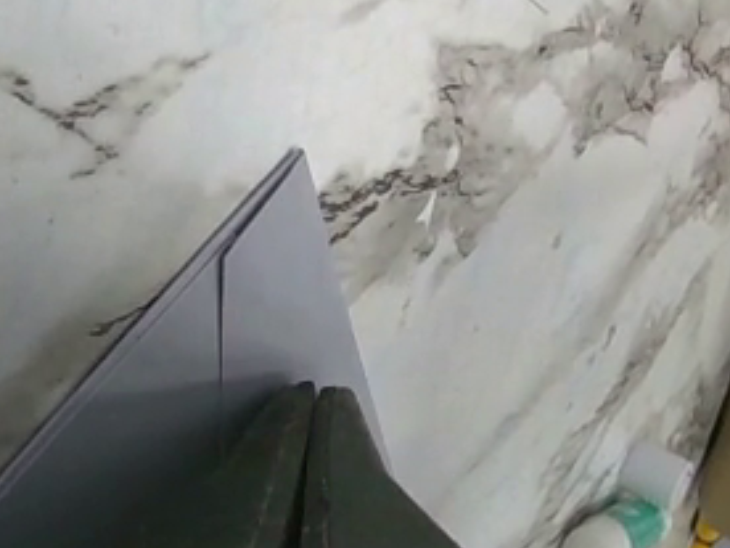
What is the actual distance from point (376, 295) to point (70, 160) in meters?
0.07

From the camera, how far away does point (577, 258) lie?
0.24 meters

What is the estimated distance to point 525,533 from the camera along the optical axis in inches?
11.57

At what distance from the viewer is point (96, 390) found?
114 mm

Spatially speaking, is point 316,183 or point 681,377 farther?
point 681,377

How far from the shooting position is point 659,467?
1.219ft

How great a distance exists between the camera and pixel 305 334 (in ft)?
0.48

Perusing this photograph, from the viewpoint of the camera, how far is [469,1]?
0.15m

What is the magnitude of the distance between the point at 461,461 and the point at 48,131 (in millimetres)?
149

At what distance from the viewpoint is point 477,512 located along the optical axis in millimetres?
248

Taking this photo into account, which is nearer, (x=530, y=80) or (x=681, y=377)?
(x=530, y=80)

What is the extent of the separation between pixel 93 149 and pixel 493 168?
0.10 metres

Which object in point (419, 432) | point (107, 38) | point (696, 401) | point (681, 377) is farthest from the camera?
point (696, 401)

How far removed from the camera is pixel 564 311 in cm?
24.8

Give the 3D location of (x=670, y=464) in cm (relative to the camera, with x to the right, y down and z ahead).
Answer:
(11.0, 6.8, 37.2)

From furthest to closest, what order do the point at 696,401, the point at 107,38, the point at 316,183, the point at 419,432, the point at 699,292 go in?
the point at 696,401 → the point at 699,292 → the point at 419,432 → the point at 316,183 → the point at 107,38

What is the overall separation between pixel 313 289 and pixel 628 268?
16.0 cm

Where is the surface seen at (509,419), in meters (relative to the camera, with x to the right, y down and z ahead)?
(0.034, 0.034, 0.242)

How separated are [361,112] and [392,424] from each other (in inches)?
2.69

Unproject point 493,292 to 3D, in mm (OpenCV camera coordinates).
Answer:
(25, 4, 205)

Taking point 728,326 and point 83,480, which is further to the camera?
point 728,326

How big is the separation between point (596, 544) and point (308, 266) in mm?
224

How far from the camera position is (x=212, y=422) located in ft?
0.45
